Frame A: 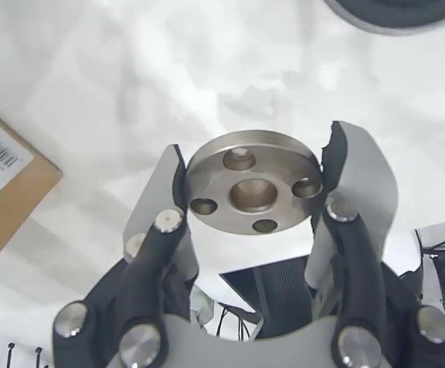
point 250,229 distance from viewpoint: 13 cm
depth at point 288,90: 15 cm
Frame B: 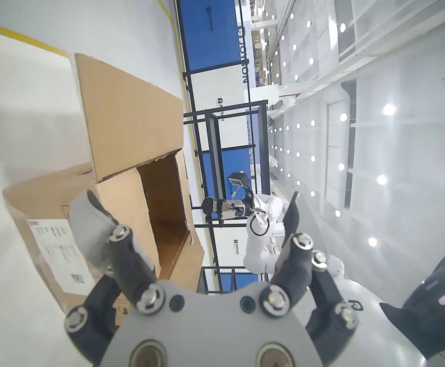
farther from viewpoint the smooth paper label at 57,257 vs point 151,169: Point 151,169
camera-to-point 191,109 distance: 314 cm
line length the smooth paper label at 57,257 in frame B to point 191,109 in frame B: 332 cm
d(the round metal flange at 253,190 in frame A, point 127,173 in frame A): 14 cm
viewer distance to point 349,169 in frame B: 440 cm
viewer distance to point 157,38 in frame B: 198 cm
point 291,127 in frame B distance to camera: 685 cm
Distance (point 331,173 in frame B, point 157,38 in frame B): 552 cm
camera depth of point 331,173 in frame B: 503 cm
